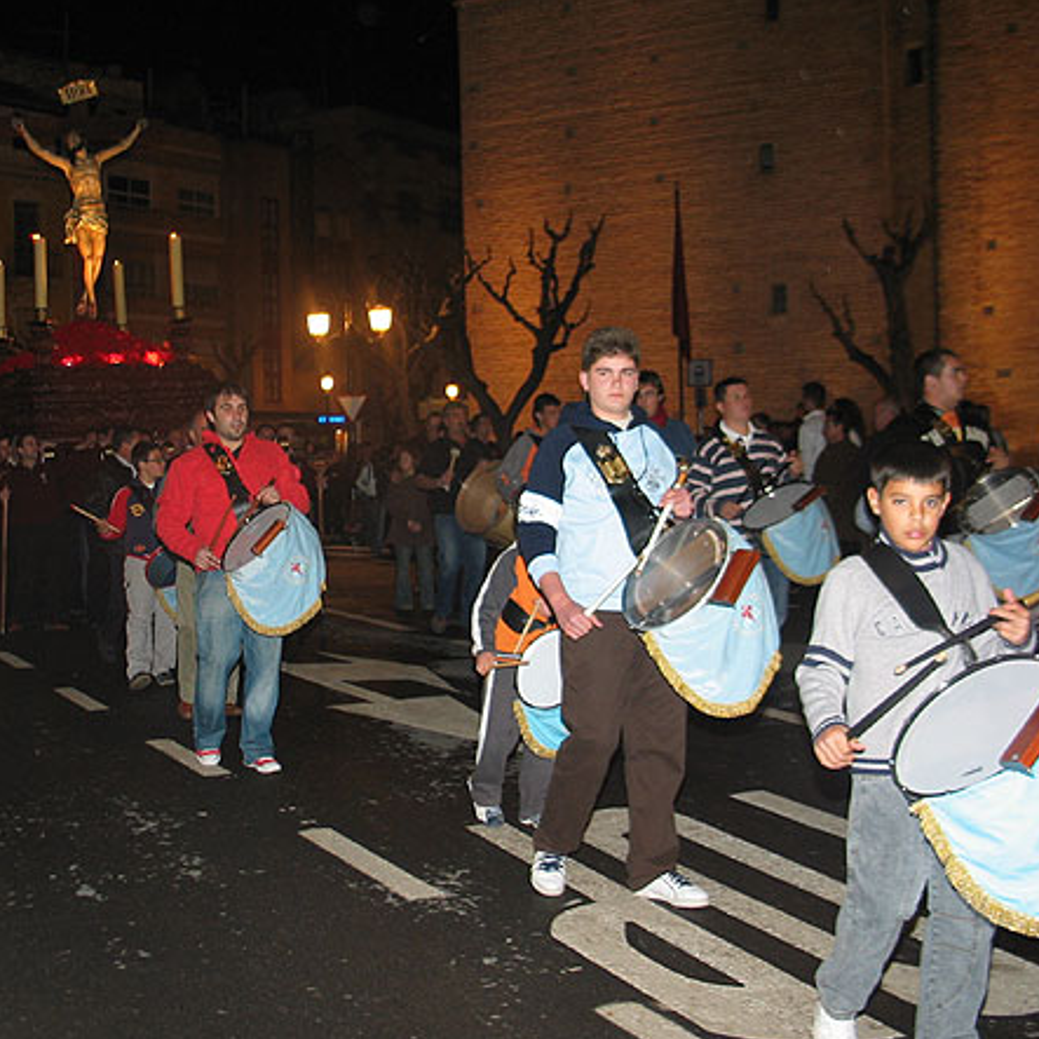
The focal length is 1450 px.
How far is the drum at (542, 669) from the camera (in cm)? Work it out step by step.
Endpoints: (542, 633), (546, 709)
Real size ≈ 31.6 cm
Size in the image = √((546 - 542)² + (709 - 633)²) = 76 px
Distance = focal length · real size / size in the image = 1450 · 31.6 / 76 = 602.9 cm
